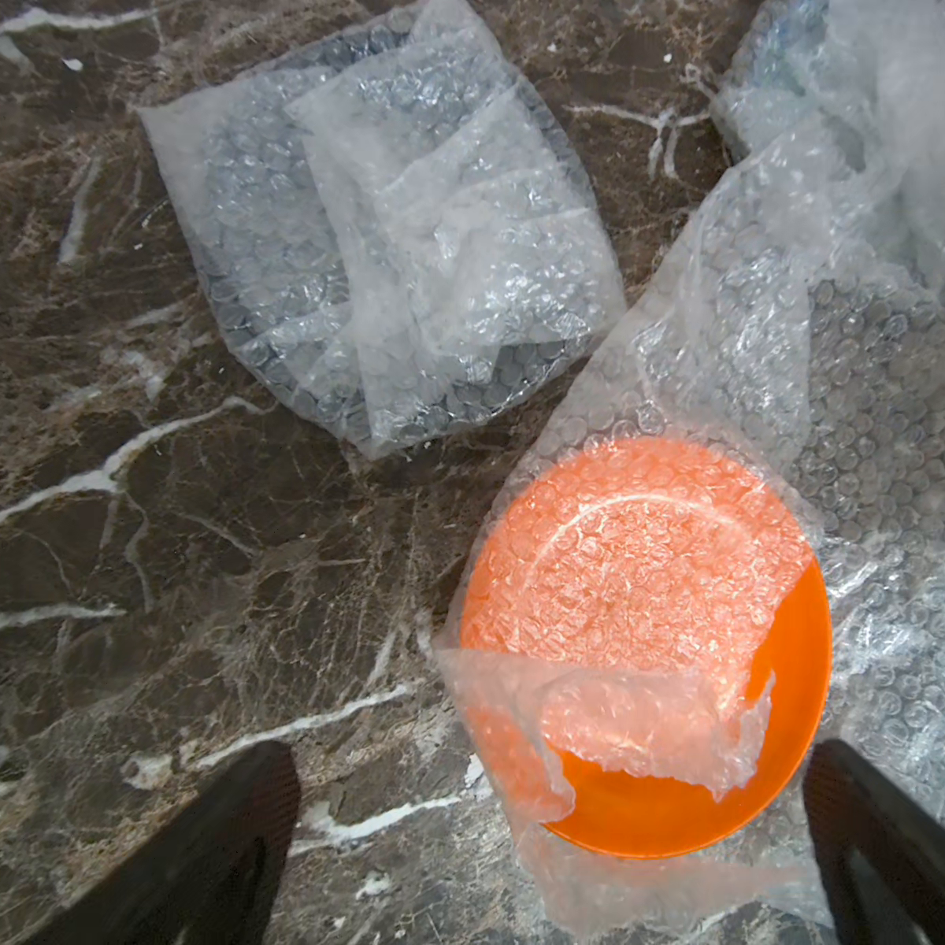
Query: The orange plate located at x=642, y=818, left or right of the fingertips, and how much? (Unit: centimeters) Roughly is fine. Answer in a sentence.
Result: The off-center distance of the orange plate located at x=642, y=818 from the gripper centerline is 4 cm right.
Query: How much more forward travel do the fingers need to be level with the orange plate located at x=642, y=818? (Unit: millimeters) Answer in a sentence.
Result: For the fingertips to be even with the orange plate located at x=642, y=818, the arm must advance 64 mm.
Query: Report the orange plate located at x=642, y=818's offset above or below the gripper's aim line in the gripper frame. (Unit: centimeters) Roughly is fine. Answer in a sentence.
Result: The gripper's vertical error to the orange plate located at x=642, y=818, expressed in its own frame, is 12 cm down.
